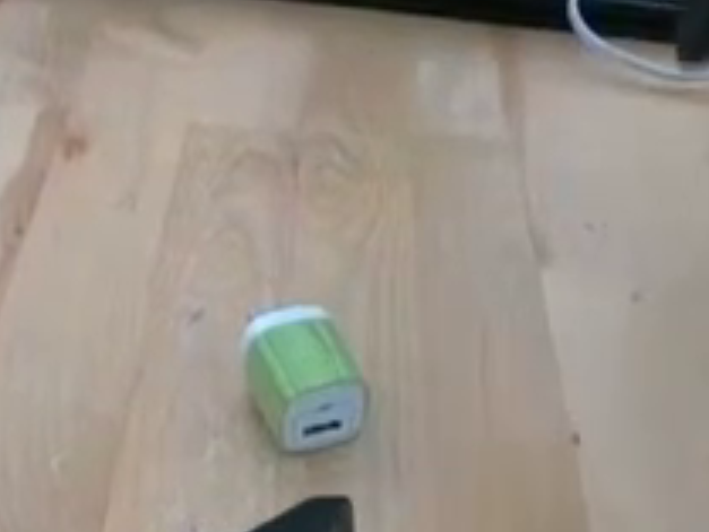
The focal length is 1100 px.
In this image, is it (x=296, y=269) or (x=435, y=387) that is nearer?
(x=435, y=387)

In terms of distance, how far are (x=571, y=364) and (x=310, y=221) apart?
11.6cm

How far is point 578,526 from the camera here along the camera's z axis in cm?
31.5

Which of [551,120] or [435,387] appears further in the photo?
[551,120]

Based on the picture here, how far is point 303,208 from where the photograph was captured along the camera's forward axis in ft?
1.409

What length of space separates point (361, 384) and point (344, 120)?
18.4 cm

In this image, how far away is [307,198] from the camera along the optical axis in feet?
1.428

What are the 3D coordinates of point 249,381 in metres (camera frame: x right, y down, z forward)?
(-0.030, 0.035, 0.339)

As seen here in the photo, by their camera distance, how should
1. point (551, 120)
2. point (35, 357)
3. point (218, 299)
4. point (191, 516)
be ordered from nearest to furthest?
point (191, 516)
point (35, 357)
point (218, 299)
point (551, 120)

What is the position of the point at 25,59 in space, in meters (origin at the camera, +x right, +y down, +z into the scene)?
(-0.135, -0.086, 0.496)

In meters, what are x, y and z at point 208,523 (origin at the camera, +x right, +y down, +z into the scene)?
(-0.039, 0.072, 0.310)

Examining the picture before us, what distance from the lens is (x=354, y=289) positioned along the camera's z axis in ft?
1.293

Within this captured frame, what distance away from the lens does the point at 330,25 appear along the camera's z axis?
1.798 ft

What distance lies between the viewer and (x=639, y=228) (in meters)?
0.439

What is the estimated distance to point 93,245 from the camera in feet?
1.319

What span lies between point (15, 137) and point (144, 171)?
0.171ft

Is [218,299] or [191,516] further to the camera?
[218,299]

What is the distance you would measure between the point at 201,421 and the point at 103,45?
232 millimetres

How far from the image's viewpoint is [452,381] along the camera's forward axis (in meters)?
0.361

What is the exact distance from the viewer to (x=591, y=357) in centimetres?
37.5

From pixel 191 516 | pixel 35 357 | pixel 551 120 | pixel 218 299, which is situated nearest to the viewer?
pixel 191 516

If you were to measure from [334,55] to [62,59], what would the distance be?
0.384 ft

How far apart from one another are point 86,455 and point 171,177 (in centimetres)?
14.2
